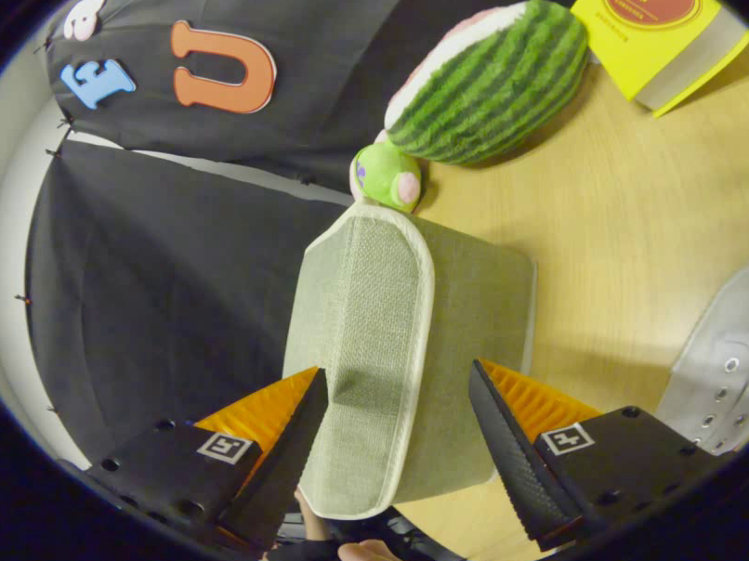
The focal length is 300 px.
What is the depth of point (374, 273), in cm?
16.6
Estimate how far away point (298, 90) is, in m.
0.59
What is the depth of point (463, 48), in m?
0.21
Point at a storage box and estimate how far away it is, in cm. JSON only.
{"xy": [401, 352], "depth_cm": 15.6}
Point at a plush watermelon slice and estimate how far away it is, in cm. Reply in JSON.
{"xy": [490, 83], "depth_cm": 23.7}
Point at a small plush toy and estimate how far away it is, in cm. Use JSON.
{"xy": [387, 176], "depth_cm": 44.9}
